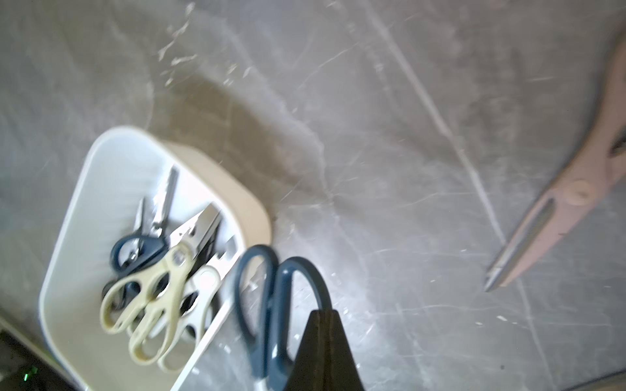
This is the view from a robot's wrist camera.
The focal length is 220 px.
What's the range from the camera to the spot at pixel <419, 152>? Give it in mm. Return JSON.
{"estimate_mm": 183}

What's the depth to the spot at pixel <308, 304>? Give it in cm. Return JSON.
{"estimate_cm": 22.1}

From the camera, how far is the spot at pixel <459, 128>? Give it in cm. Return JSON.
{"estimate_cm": 17.4}

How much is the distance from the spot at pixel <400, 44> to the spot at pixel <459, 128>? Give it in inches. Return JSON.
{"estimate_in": 3.1}

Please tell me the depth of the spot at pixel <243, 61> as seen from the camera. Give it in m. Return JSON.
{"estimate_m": 0.210}

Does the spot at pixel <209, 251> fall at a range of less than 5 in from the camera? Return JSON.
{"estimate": false}

